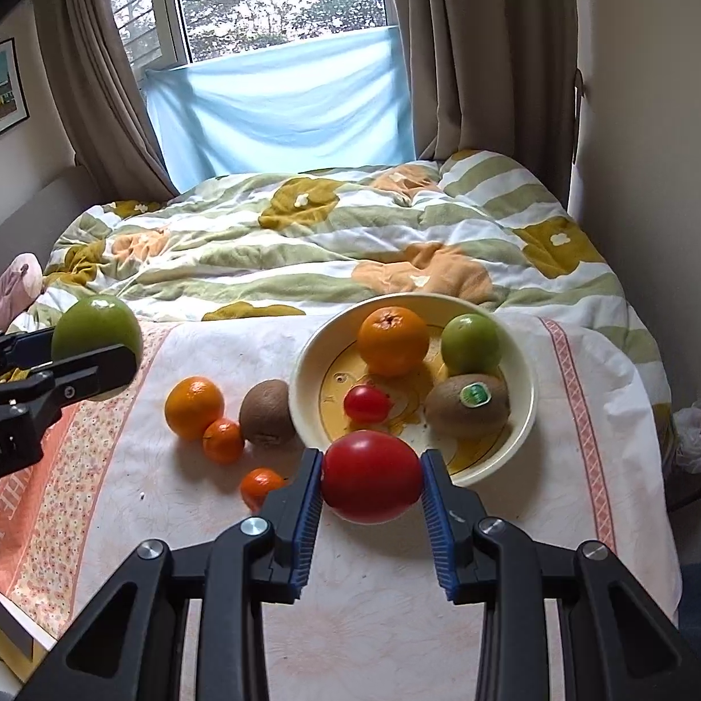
<question>From the camera's point of view, which is nearer: the striped flower quilt at (x=313, y=237) or the sticker at (x=478, y=394)?</question>
<answer>Between the striped flower quilt at (x=313, y=237) and the sticker at (x=478, y=394), the one that comes first in depth is the sticker.</answer>
<question>Planning a pinch grasp on the small tomato at (x=367, y=403): how wide is it?</question>
<answer>For the small tomato at (x=367, y=403), the width is 0.035m.</answer>
<question>Seen from the camera, which is farther off, the red tomato at (x=371, y=474) or the kiwi at (x=268, y=411)?</question>
<answer>Comparing how far the red tomato at (x=371, y=474) and the kiwi at (x=268, y=411) are from the camera, the farther is the kiwi.</answer>
<question>How far back from the lens is the cream bowl at (x=527, y=380)?</question>
<answer>The range from the camera to the cream bowl at (x=527, y=380) is 0.262m.</answer>
